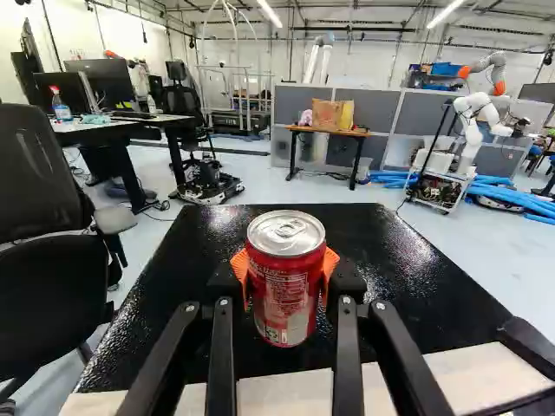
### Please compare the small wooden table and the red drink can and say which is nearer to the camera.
the red drink can

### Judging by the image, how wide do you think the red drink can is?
5cm

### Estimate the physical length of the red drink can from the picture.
12cm

